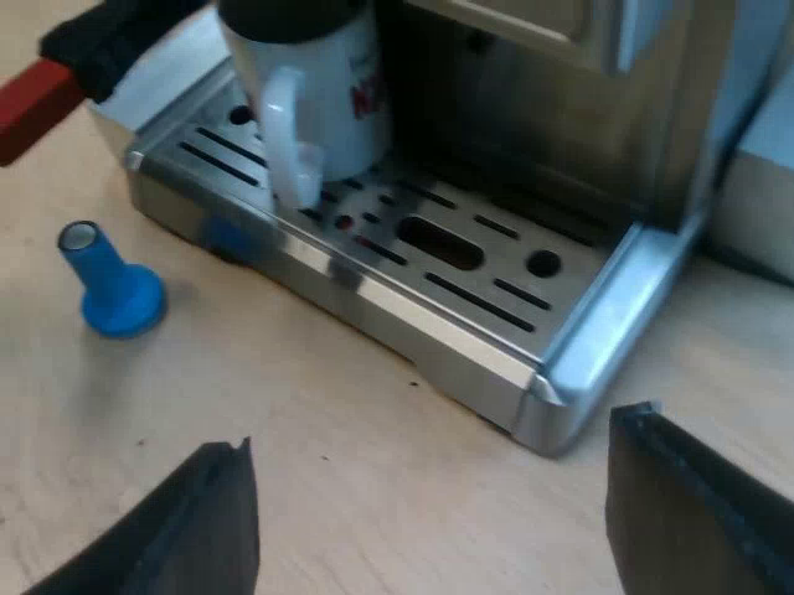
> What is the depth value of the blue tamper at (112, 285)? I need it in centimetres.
44.2 cm or so.
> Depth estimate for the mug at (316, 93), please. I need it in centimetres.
I'd say 39.2 cm.
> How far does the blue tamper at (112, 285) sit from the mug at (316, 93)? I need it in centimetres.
~16.6 cm
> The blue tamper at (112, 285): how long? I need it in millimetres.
It's 72 mm long.
